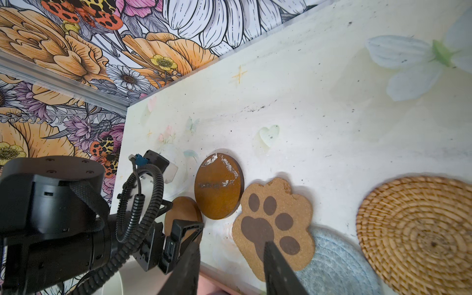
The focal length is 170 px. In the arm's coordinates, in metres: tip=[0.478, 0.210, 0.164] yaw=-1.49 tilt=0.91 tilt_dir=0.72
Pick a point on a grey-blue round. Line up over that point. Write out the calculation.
Grey-blue round: pixel (337, 265)
Going straight down, the gripper lands at: (300, 220)
Error right in the picture ~ 0.033 m
Error up in the picture ~ -0.042 m
Picture right, in the arm's axes = (cos(yaw), sin(yaw)) = (cos(-1.49), sin(-1.49)) = (0.081, -0.997)
Picture up, in the arm's axes = (-sin(yaw), cos(yaw)) = (0.997, 0.081)
Move = error right * picture right + error up * picture up = 0.033 * (0.081, -0.997) + (-0.042) * (0.997, 0.081) = (-0.039, -0.036) m
Goal = tip + move = (0.478, 0.210) + (-0.039, -0.036) = (0.439, 0.174) m
Distance to move = sqrt((-0.039)**2 + (-0.036)**2) = 0.053 m
Lined up before the move (within 0.02 m)? 0.053 >= 0.02, so no
